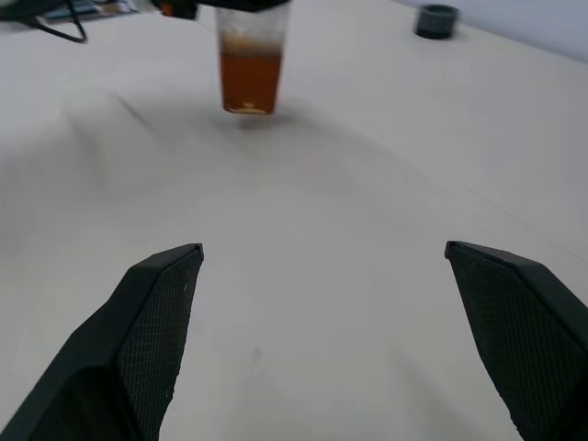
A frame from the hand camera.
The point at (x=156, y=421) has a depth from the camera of 6.8 centimetres.
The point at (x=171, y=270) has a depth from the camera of 7.9 centimetres.
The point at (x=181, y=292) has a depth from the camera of 8.5 centimetres.
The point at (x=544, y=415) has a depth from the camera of 6.4 centimetres.
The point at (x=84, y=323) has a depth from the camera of 6.3 centimetres.
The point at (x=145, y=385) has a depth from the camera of 6.4 centimetres.
